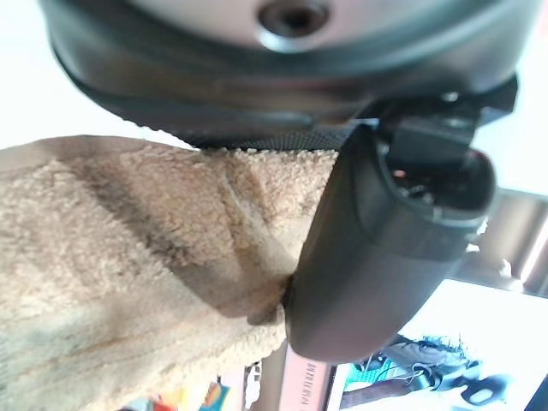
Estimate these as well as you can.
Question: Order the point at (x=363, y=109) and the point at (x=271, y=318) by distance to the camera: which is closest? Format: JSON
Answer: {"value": "point at (x=363, y=109)"}

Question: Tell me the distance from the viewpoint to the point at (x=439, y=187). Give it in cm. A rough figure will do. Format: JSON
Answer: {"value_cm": 6}

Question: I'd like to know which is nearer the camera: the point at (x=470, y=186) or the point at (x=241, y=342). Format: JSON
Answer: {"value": "point at (x=470, y=186)"}

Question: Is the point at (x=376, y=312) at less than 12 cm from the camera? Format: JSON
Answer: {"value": true}

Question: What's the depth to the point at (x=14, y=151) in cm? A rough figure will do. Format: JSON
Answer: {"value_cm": 7}

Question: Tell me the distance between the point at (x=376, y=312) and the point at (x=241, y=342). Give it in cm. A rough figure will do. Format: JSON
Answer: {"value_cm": 5}

